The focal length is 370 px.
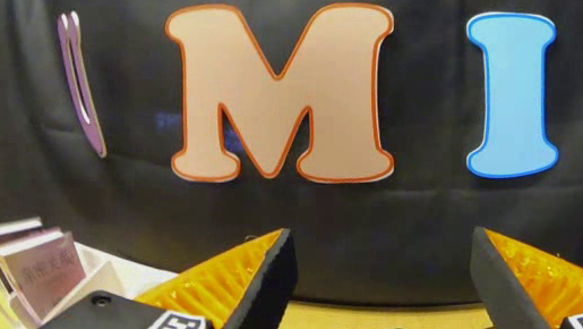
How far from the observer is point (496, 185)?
23.63 inches

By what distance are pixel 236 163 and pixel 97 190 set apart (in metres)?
0.347

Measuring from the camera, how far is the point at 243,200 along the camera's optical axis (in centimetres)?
65.9

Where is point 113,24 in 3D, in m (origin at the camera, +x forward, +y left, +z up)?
(0.617, 0.375, 0.278)

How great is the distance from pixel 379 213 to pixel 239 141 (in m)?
0.283

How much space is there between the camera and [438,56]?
1.822 feet

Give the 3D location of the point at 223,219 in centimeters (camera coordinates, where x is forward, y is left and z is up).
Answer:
(68.1, 13.2, -12.1)

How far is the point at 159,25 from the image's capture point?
1.986ft

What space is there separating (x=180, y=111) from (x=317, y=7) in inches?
12.60

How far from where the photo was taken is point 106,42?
0.626 m

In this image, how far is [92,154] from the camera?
67.7 centimetres

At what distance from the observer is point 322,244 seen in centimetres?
67.1

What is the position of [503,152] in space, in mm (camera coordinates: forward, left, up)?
(569, -373, 9)

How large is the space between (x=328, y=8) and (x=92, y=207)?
696mm

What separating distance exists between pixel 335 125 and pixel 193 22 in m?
0.322

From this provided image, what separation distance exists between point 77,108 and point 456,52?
764 mm

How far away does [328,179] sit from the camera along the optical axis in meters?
0.624

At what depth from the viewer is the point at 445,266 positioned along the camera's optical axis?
650 mm
